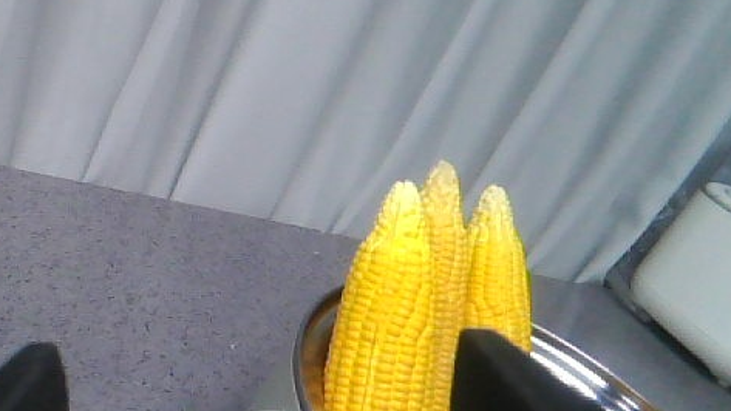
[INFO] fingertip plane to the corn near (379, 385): 6.8 in
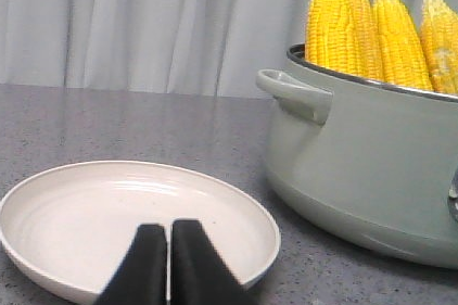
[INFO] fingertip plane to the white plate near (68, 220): 9.7 in
